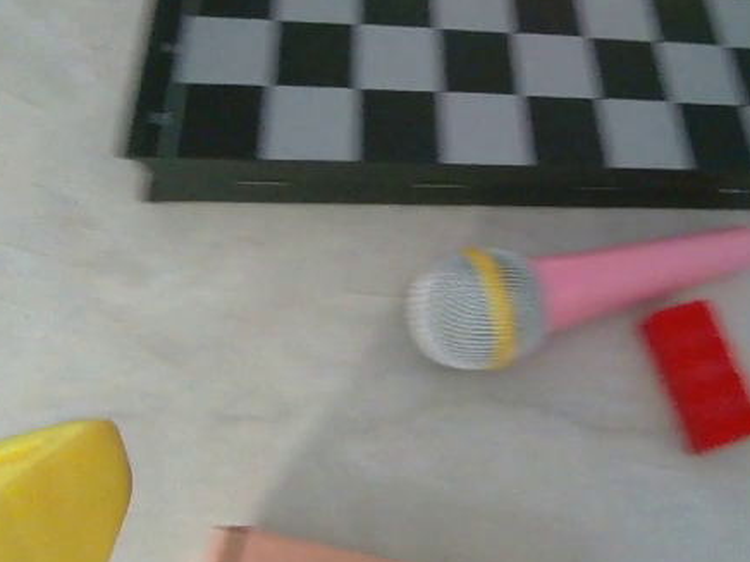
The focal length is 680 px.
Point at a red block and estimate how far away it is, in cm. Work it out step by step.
Position in the image: (704, 372)
Edges: (670, 306), (731, 443)
Size in pixels = √((731 − 670)² + (443 − 306)²) = 150 px
Actual size ≈ 6.3 cm
Distance = focal length × actual size / size in pixels = 680 × 6.3 / 150 = 28.6 cm
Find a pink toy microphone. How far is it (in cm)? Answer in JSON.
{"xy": [575, 298], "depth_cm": 29.1}
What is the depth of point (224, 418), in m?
0.279
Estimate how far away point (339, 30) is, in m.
0.332
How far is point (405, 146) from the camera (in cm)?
30.5
